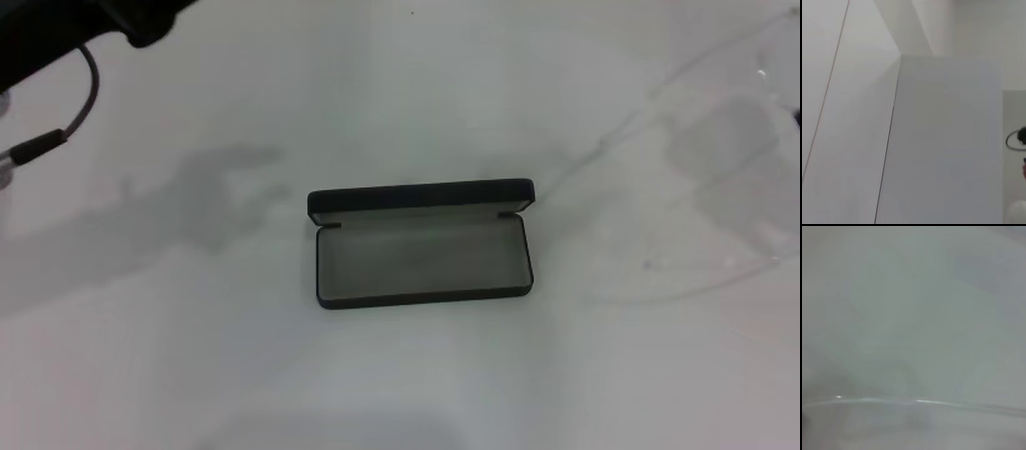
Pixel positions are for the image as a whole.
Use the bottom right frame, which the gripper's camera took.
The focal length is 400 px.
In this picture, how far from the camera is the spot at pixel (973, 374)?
Its depth is about 39 centimeters.

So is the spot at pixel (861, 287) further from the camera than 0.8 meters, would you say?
No.

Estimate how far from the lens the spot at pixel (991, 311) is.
Depth: 44 centimeters.

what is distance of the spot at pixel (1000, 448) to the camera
It's 34 centimeters away.

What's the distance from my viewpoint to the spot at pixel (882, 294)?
About 46 centimeters.

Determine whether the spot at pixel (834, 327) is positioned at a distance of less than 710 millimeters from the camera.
Yes.

